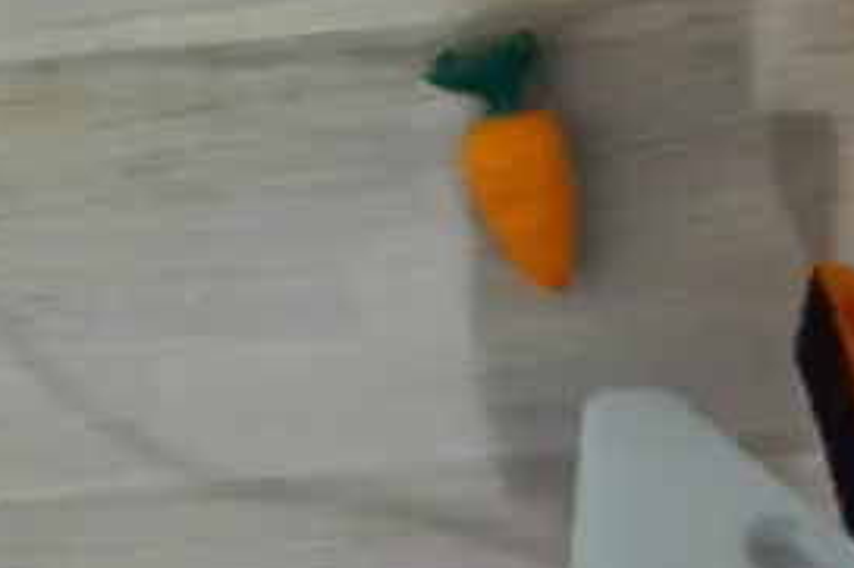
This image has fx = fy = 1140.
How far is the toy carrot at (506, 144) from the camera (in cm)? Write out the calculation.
Actual size ≈ 7.3 cm
Endpoints: (480, 46), (546, 288)
Size in pixels = √((546 − 480)² + (288 − 46)²) = 251 px
Depth = focal length × actual size / size in pixels = 1140 × 7.3 / 251 = 33.2 cm
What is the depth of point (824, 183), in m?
0.355
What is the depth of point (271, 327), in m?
0.357
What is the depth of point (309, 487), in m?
0.366
